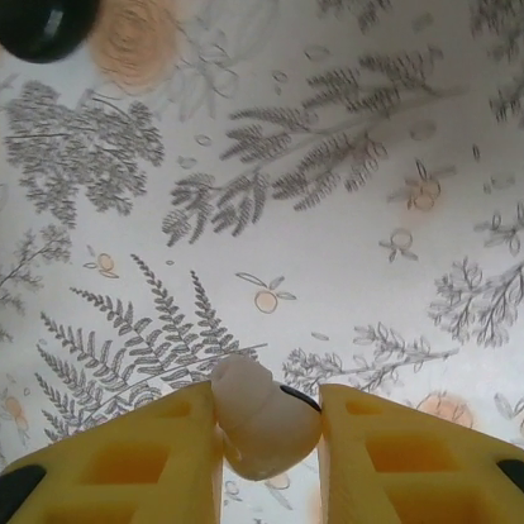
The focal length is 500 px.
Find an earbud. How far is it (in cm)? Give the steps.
Location: (268, 422)
Endpoints: (257, 363), (281, 473)
Apparent size = sqrt((281 - 257)^2 + (473 - 363)^2) = 113 px
True size: about 1.9 cm
Depth = focal length * true size / apparent size = 500 * 1.9 / 113 = 8.4 cm
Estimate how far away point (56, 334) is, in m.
0.229
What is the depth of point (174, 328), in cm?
19.2
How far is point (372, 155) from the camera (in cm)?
13.9
